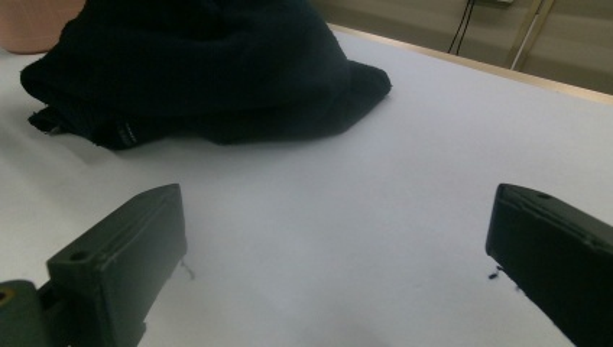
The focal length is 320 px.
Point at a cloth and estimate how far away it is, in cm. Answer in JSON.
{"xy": [201, 65], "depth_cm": 19.9}
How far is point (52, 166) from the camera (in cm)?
20.9
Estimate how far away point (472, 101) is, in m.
0.310
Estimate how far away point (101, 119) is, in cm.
21.2
